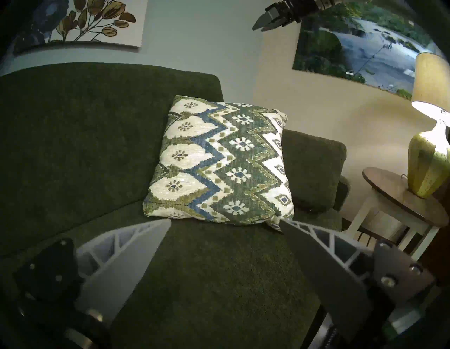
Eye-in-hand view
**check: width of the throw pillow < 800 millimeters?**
Yes.

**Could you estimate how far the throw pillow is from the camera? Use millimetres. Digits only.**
417

